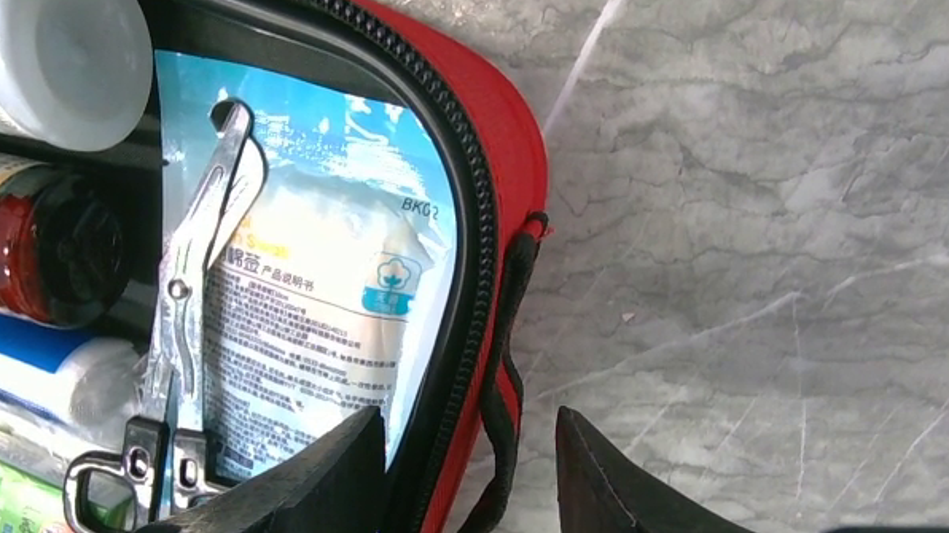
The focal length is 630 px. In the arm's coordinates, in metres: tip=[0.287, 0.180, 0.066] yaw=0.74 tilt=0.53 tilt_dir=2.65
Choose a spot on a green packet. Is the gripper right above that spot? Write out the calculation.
Green packet: at (18, 511)
Going straight down, the gripper lands at: (469, 422)
Error right in the picture ≈ -0.159 m
Error up in the picture ≈ -0.055 m
Picture right, in the arm's axes = (cos(yaw), sin(yaw)) = (cos(0.74), sin(0.74)) = (0.738, 0.674)
Picture up, in the arm's axes = (-sin(yaw), cos(yaw)) = (-0.674, 0.738)
Move = error right · picture right + error up · picture up = -0.159 · (0.738, 0.674) + (-0.055) · (-0.674, 0.738) = (-0.080, -0.148) m
New position = tip + move = (0.287, 0.180) + (-0.080, -0.148) = (0.207, 0.032) m
Length of the move = √((-0.080)² + (-0.148)²) = 0.168 m
Lined up (within 0.02 m)? 0.168 ≥ 0.02, so no
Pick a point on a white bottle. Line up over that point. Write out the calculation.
White bottle: at (59, 37)
Going straight down, the gripper lands at: (469, 422)
Error right in the picture ≈ -0.097 m
Error up in the picture ≈ 0.086 m
Picture right, in the arm's axes = (cos(yaw), sin(yaw)) = (cos(0.74), sin(0.74)) = (0.738, 0.674)
Picture up, in the arm's axes = (-sin(yaw), cos(yaw)) = (-0.674, 0.738)
Move = error right · picture right + error up · picture up = -0.097 · (0.738, 0.674) + 0.086 · (-0.674, 0.738) = (-0.130, -0.002) m
New position = tip + move = (0.287, 0.180) + (-0.130, -0.002) = (0.157, 0.178) m
Length of the move = √((-0.130)² + (-0.002)²) = 0.130 m
Lined up already (within 0.02 m)? 0.130 ≥ 0.02, so no
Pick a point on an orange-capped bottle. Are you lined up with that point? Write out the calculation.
Orange-capped bottle: at (45, 236)
Going straight down, the gripper lands at: (469, 422)
Error right in the picture ≈ -0.116 m
Error up in the picture ≈ 0.039 m
Picture right, in the arm's axes = (cos(yaw), sin(yaw)) = (cos(0.74), sin(0.74)) = (0.738, 0.674)
Picture up, in the arm's axes = (-sin(yaw), cos(yaw)) = (-0.674, 0.738)
Move = error right · picture right + error up · picture up = -0.116 · (0.738, 0.674) + 0.039 · (-0.674, 0.738) = (-0.112, -0.049) m
New position = tip + move = (0.287, 0.180) + (-0.112, -0.049) = (0.175, 0.131) m
Length of the move = √((-0.112)² + (-0.049)²) = 0.122 m
Lined up (within 0.02 m)? 0.122 ≥ 0.02, so no
